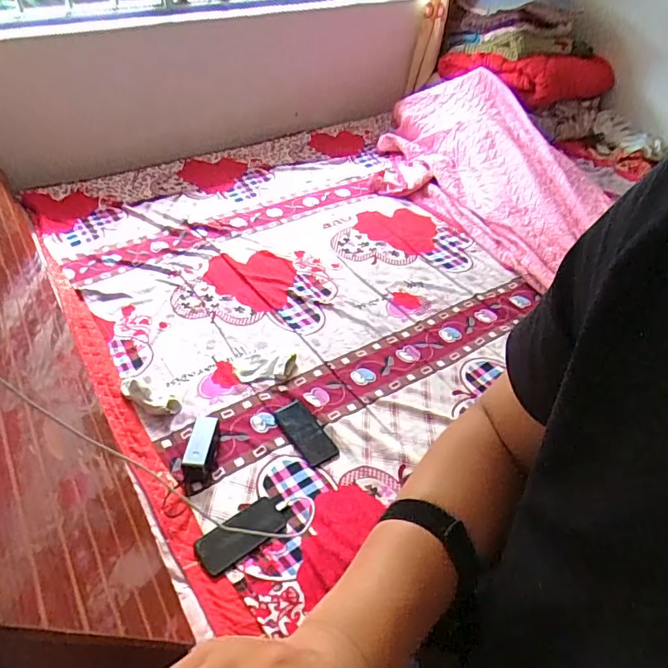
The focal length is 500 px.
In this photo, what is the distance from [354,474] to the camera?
106.4cm

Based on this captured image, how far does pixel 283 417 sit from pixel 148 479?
1.014 ft

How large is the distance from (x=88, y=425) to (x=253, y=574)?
444 mm

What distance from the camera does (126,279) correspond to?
147.2cm

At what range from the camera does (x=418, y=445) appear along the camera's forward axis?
1.109 m

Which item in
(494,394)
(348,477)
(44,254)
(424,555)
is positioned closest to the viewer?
(424,555)

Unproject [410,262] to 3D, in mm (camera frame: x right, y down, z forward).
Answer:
(251, -236, 1654)

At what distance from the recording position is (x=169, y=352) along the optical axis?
50.08 inches

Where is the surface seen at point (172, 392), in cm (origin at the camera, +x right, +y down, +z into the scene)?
(-37.8, 13.7, 117.7)

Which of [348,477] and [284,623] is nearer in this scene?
[284,623]

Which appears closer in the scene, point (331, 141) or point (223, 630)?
point (223, 630)

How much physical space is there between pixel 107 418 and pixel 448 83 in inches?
89.10

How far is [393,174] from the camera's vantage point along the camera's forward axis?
2.070m

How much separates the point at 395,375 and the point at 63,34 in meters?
1.687

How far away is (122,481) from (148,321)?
527 millimetres

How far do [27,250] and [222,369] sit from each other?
2.332ft

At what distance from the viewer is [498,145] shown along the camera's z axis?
202.0 cm

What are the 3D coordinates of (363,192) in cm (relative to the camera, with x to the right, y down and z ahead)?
(11.8, -56.1, 199.0)

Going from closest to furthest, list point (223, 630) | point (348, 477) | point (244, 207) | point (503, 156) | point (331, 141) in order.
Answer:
1. point (223, 630)
2. point (348, 477)
3. point (244, 207)
4. point (503, 156)
5. point (331, 141)

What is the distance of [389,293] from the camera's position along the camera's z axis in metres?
1.503

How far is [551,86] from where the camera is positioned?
2436mm

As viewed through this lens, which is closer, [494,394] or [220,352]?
[494,394]

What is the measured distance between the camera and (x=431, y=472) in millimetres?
381
